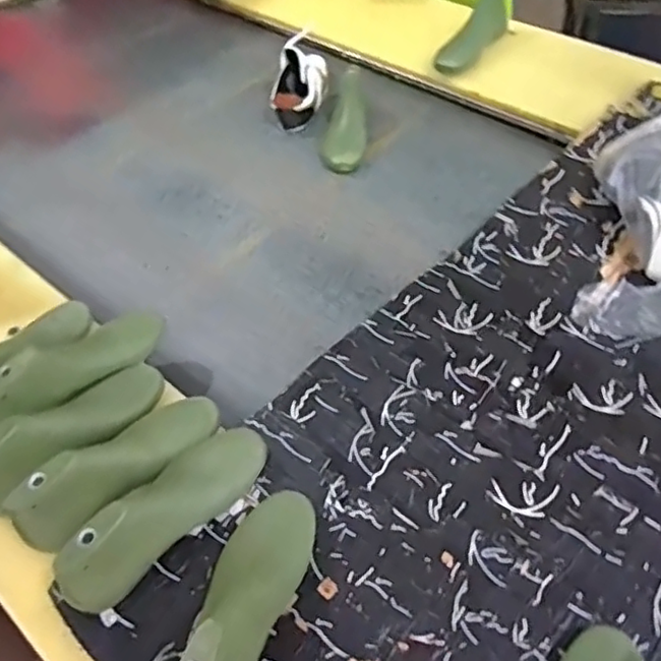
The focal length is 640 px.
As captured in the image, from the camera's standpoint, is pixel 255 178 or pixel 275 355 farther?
pixel 255 178

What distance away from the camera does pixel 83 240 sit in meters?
1.039

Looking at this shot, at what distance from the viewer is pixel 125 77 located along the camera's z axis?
1.335m

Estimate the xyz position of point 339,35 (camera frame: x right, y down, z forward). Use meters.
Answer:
(0.018, -0.602, 1.313)

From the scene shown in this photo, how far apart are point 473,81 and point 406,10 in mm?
251

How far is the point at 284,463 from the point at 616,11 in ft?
4.878

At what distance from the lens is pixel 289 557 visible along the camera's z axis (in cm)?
58.1

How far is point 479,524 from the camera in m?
0.630

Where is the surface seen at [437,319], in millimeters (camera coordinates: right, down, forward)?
(135, -13, 806)

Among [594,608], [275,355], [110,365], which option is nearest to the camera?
[594,608]

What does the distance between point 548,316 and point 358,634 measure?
1.431 ft

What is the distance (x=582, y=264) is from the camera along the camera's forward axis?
2.778 ft

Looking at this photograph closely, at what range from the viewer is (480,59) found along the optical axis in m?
1.206

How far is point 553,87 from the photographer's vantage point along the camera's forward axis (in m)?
1.198

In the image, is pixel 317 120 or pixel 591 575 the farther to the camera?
pixel 317 120

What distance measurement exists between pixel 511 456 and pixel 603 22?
1.385m

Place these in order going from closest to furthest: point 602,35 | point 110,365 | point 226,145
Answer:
point 110,365 → point 226,145 → point 602,35

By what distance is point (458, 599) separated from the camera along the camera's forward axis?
1.927ft

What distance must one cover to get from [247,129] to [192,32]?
0.421m

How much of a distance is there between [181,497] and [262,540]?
8.6 cm

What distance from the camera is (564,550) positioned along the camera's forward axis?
0.610m

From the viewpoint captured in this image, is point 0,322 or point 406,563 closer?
point 406,563

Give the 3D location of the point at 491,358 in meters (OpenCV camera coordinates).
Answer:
(0.191, 0.033, 0.759)
